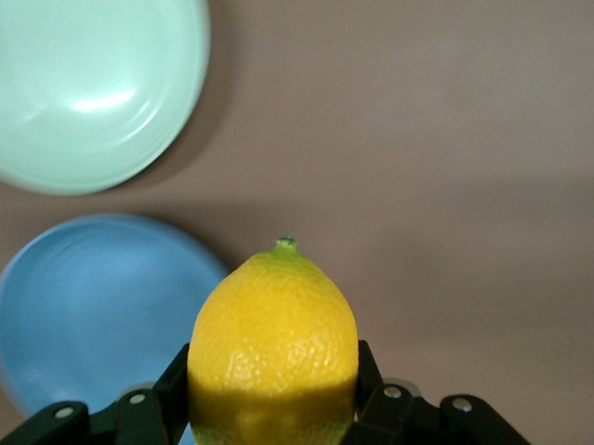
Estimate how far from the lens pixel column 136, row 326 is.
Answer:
Around 285 millimeters.
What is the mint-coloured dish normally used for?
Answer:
Serving or holding food
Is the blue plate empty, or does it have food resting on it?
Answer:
The visible part of the blue plate appears to be empty.
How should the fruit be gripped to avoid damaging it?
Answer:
Firmly but gently, without squeezing
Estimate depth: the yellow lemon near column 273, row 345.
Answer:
Around 109 millimeters.
